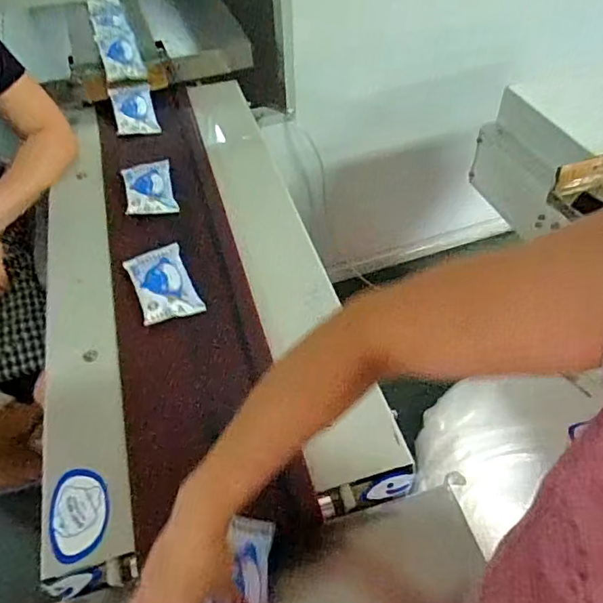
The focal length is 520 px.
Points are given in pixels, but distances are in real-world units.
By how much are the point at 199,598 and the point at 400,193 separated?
1.491 meters

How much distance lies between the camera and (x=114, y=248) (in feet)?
2.659

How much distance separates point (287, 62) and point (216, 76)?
172mm

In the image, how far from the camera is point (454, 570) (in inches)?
25.90

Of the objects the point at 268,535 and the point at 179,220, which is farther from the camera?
the point at 179,220

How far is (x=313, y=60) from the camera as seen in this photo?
1192mm

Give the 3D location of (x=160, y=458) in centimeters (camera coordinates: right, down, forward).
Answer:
(-17.3, 19.4, 64.7)

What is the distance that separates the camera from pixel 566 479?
1.066ft

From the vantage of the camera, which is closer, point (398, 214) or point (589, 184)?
point (589, 184)

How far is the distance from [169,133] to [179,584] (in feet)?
2.705

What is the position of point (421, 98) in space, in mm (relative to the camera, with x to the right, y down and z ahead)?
(323, -546, 1411)

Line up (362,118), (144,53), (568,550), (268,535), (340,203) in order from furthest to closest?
(340,203)
(362,118)
(144,53)
(268,535)
(568,550)

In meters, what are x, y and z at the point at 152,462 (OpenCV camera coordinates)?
(-0.183, 0.197, 0.643)

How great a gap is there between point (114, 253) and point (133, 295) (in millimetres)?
100

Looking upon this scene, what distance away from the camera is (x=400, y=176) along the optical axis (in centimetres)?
167.6

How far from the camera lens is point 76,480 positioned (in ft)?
1.952

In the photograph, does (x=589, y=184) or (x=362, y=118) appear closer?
(x=589, y=184)

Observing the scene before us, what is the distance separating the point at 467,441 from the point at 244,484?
21.52 inches

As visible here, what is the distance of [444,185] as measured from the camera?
174.4 cm

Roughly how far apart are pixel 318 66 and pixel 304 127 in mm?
174

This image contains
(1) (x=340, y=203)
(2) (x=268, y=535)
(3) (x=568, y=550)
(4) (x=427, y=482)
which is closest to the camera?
(3) (x=568, y=550)

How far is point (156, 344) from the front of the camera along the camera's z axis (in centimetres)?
70.6

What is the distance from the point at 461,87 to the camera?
4.653ft
